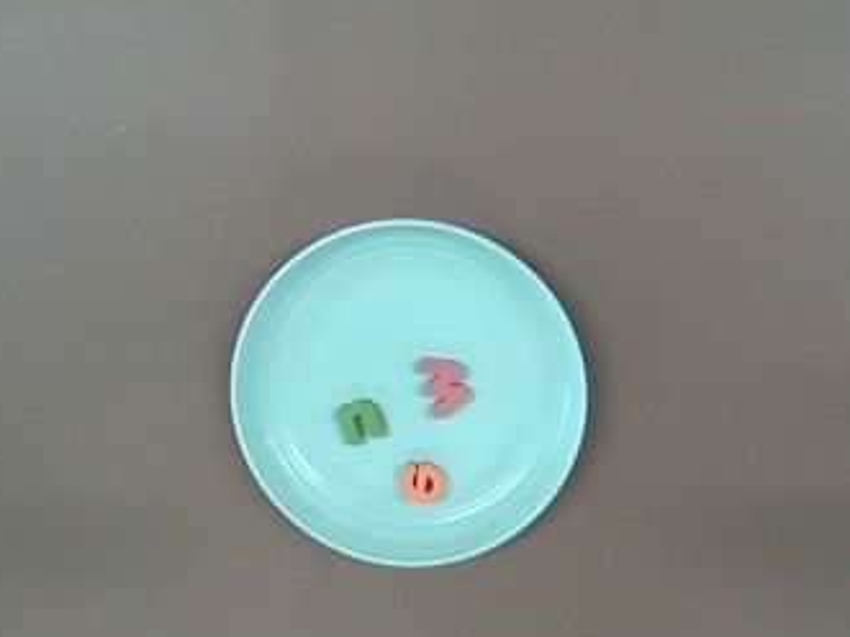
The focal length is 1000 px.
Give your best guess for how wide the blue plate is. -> roughly 19.8cm
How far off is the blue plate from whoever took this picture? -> Maybe 55.9cm.
